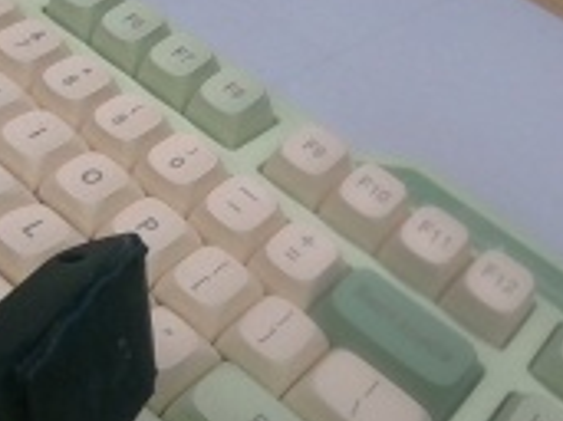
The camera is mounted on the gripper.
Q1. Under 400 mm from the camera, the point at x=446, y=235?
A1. yes

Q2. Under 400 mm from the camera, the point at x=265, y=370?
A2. yes

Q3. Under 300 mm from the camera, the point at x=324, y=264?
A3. yes

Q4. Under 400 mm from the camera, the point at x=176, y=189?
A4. yes

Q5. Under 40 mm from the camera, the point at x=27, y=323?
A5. no

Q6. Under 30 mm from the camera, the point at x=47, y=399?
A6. no

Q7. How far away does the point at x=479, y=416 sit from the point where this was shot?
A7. 147 mm

